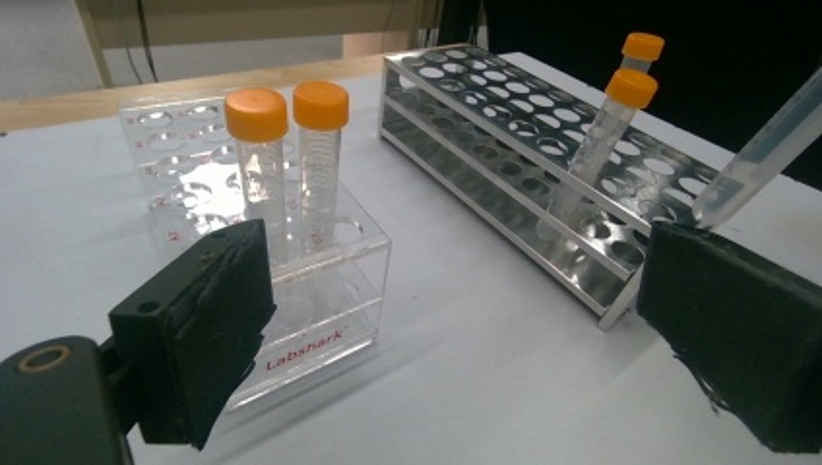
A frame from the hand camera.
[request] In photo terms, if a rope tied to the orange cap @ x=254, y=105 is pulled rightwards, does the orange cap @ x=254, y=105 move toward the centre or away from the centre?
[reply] toward the centre
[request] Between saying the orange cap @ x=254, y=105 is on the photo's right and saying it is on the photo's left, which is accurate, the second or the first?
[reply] the second
